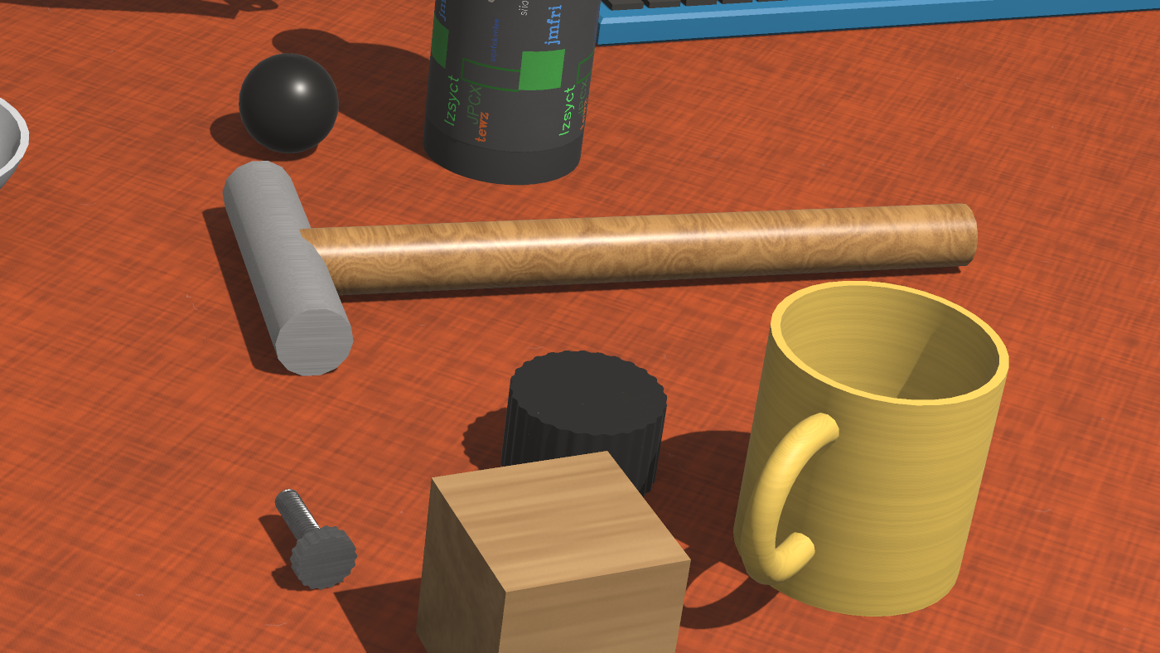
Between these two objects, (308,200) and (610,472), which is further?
(308,200)

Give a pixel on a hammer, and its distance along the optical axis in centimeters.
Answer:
(547,253), 86.0 centimeters

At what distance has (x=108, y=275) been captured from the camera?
848 millimetres

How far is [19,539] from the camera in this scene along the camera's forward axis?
2.320 ft

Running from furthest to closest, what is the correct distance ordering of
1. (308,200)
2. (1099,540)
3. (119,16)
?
(119,16), (308,200), (1099,540)

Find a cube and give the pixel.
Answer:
[548, 563]

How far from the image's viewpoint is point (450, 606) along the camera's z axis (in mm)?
661

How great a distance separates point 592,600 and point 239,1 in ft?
1.70

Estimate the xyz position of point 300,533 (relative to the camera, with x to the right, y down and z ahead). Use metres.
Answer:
(-0.084, 0.062, 0.707)

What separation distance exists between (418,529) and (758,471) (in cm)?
10.8

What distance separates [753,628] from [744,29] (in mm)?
455

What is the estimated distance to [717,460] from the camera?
31.06 inches

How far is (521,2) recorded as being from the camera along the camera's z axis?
0.91 metres

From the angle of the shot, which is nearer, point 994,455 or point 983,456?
point 983,456

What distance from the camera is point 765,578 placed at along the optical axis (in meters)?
0.69

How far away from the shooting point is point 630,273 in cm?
87.5

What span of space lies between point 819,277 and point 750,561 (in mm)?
245

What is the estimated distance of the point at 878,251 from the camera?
0.90 meters

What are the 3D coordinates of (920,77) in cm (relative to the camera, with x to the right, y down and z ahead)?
(15.8, -11.5, 108.9)
